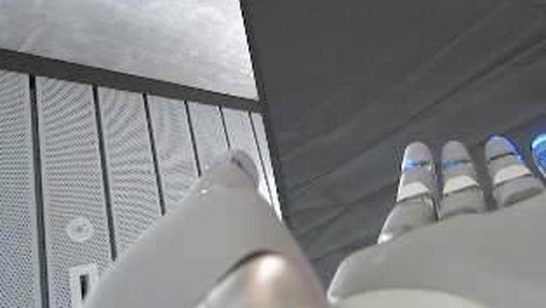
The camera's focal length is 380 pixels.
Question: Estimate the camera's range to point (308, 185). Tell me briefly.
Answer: From where the picture was taken, point (308, 185) is about 0.953 meters away.

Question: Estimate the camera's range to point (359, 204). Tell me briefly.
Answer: From where the picture was taken, point (359, 204) is about 0.839 meters away.

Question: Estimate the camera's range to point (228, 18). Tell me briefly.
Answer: From where the picture was taken, point (228, 18) is about 1.566 meters away.

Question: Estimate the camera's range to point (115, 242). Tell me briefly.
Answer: From where the picture was taken, point (115, 242) is about 1.470 meters away.

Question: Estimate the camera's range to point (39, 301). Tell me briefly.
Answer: From where the picture was taken, point (39, 301) is about 1.278 meters away.

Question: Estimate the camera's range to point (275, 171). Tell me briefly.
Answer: From where the picture was taken, point (275, 171) is about 1.044 meters away.

